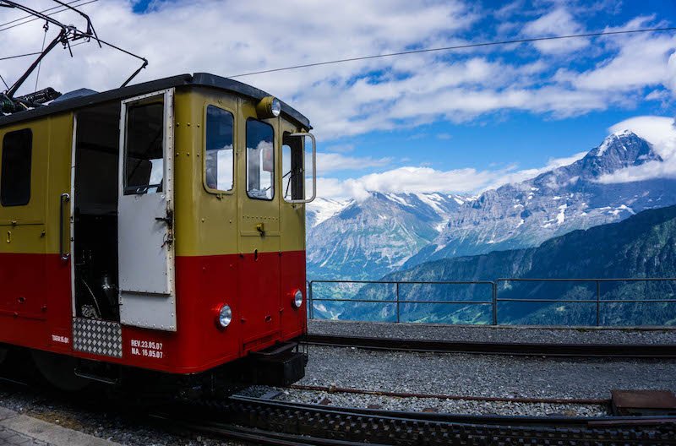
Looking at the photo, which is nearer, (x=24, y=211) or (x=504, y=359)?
(x=24, y=211)

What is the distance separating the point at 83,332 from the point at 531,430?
471 cm

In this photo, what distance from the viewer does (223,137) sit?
186 inches

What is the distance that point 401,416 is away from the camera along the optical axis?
541 centimetres

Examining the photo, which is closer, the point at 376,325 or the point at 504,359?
the point at 504,359

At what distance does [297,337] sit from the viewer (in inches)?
231

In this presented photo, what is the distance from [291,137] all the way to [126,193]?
2.08 metres

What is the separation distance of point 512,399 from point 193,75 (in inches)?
213

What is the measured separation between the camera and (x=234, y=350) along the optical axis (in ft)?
15.6

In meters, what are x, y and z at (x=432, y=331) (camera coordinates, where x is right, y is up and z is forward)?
(2.09, -2.41, 10.56)

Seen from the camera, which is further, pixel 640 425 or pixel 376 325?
pixel 376 325

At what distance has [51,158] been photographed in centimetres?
530

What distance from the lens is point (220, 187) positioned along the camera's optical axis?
467 cm

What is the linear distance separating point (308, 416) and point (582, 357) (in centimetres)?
557

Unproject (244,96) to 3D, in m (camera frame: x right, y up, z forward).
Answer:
(-0.98, 1.33, 5.02)

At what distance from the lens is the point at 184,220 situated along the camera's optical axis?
14.3ft

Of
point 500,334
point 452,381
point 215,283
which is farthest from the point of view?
point 500,334

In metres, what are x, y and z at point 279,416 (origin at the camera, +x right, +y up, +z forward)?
(-0.63, -2.08, 5.09)

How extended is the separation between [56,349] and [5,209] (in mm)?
1917

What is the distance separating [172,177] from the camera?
439 centimetres

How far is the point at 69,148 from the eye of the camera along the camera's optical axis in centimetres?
511

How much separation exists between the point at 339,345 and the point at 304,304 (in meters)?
3.50

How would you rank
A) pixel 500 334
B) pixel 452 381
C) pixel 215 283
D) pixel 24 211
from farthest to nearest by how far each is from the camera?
pixel 500 334 > pixel 452 381 > pixel 24 211 > pixel 215 283
